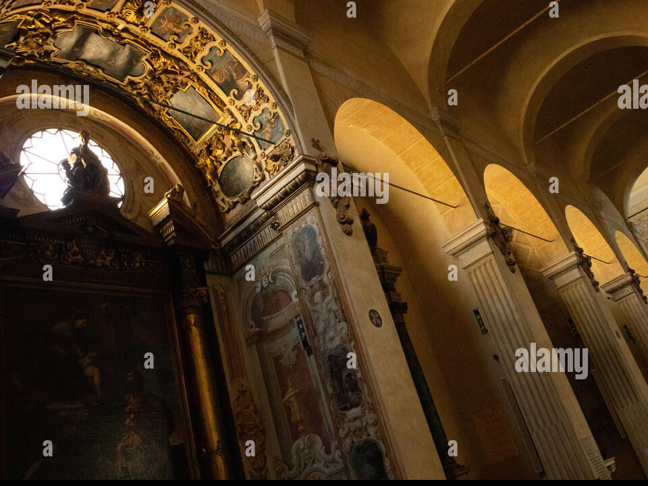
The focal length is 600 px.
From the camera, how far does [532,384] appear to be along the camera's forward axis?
346 inches

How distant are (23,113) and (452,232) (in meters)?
6.57

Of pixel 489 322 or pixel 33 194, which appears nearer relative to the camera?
pixel 33 194

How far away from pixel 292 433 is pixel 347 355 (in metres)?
1.31

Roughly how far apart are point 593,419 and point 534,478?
3.98m

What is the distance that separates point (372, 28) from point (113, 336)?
713 cm

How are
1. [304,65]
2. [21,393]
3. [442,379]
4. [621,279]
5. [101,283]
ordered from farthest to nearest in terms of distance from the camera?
[621,279], [442,379], [304,65], [101,283], [21,393]

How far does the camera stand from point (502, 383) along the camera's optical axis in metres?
9.17

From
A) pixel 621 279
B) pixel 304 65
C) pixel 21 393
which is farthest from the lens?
pixel 621 279

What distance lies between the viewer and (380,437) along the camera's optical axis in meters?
5.83

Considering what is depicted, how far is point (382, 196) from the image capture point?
10934 mm

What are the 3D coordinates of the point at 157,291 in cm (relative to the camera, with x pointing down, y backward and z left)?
(58, -739, 201)

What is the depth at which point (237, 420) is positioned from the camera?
715 cm

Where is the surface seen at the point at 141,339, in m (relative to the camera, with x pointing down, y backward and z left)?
(1.09, -6.95, 2.06)

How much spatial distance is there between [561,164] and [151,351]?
41.1ft

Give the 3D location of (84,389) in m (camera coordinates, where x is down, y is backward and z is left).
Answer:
(1.45, -6.13, 2.38)

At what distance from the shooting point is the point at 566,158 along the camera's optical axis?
15.9 meters

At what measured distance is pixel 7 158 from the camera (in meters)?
6.36

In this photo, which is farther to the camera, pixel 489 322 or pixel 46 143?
pixel 489 322

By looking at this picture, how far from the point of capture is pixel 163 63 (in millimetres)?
7471

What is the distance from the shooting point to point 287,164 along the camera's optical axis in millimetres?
7175

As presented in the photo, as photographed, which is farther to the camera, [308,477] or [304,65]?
[304,65]

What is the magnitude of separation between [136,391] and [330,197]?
2.99m
